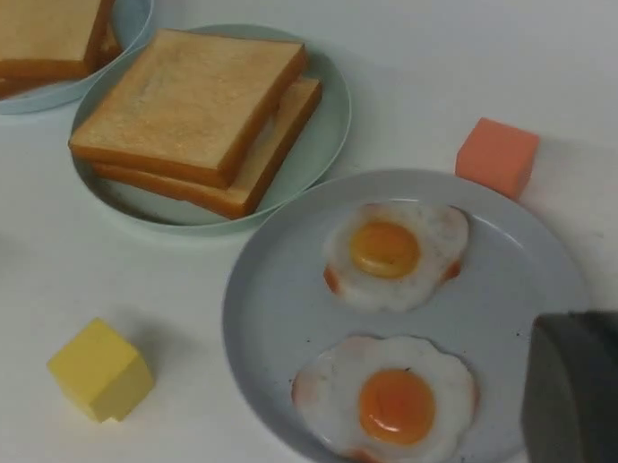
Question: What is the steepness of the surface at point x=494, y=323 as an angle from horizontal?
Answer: 0°.

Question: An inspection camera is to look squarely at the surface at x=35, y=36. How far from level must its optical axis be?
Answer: 89°.

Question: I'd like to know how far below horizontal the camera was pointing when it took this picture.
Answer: 52°.

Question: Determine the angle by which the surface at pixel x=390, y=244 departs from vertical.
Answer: 88°.

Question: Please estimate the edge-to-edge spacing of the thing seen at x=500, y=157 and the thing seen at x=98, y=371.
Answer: 0.205 metres.

